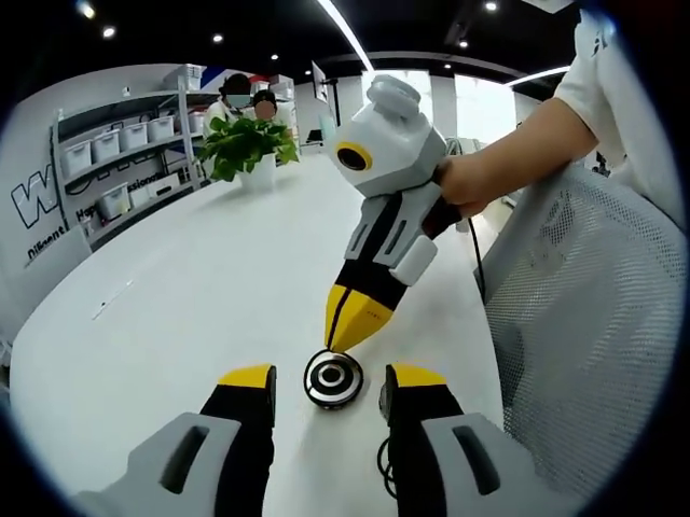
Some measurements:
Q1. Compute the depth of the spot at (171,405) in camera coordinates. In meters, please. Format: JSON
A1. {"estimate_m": 0.130}

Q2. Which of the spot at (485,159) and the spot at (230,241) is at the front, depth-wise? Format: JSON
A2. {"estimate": "spot at (485,159)"}

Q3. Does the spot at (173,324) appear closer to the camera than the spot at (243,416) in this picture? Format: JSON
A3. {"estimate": false}

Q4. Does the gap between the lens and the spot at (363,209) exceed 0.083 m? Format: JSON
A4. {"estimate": true}

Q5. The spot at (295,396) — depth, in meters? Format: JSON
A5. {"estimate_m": 0.153}

